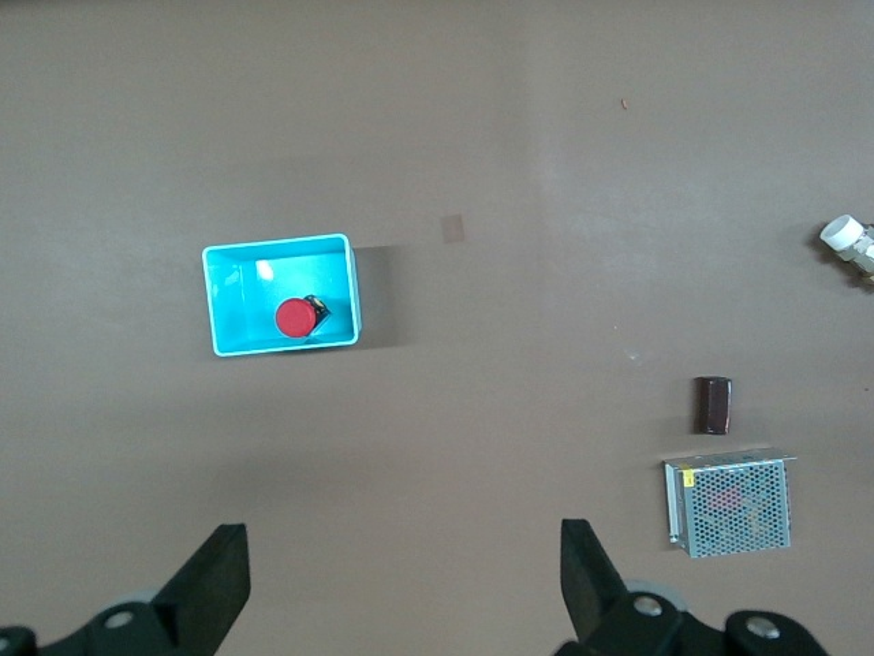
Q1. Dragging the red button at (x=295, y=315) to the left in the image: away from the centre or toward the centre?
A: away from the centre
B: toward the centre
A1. A

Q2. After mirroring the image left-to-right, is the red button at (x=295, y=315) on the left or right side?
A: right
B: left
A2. A

